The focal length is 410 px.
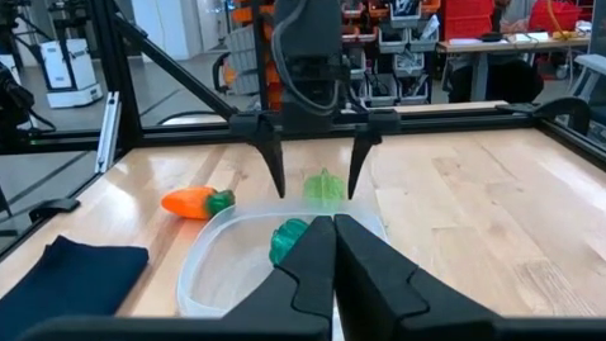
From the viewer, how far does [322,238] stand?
8.7 centimetres

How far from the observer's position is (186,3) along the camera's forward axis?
488.4 centimetres

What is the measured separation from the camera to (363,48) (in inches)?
106.94

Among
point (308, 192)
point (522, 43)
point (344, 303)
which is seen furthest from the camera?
point (522, 43)

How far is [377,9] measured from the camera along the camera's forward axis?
95.86 inches

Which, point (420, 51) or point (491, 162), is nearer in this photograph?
point (491, 162)

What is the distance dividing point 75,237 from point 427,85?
2617 millimetres

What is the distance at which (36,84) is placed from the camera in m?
4.122

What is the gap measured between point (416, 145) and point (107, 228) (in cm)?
50.7

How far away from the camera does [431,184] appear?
1.879ft

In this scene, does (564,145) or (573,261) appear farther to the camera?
(564,145)

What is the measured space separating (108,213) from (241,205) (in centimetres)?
20.2

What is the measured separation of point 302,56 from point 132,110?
505 millimetres

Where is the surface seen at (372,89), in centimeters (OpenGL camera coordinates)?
(47.3, 56.0, -282.6)

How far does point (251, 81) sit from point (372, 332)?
129.89 inches

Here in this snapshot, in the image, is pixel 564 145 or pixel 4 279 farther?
pixel 564 145

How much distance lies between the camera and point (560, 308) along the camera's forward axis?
1.135 ft

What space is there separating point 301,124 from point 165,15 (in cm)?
515.6

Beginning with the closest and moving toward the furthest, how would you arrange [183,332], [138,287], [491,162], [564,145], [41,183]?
[183,332] < [138,287] < [491,162] < [564,145] < [41,183]

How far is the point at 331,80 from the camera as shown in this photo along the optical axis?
0.383 meters

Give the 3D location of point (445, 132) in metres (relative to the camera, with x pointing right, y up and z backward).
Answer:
(0.267, 0.072, -0.775)

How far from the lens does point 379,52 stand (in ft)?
8.712

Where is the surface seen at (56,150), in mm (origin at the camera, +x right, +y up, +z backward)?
(-500, 41, -806)
